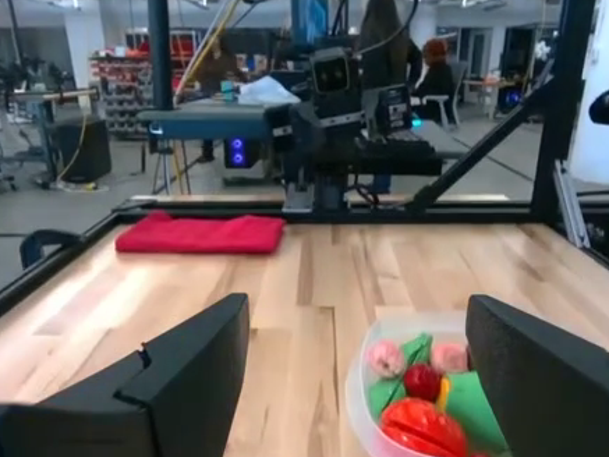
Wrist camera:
Determine the distance from the point at (555, 322) to the point at (109, 301). (Unit: centimeters) Roughly is fine.
53 cm.
Which is at a greater distance from the camera, the point at (397, 376) or the point at (552, 60)?
The point at (552, 60).
I'd like the distance from the camera to the point at (109, 301). (Unit: centimeters) Roughly is fine.
56 cm.
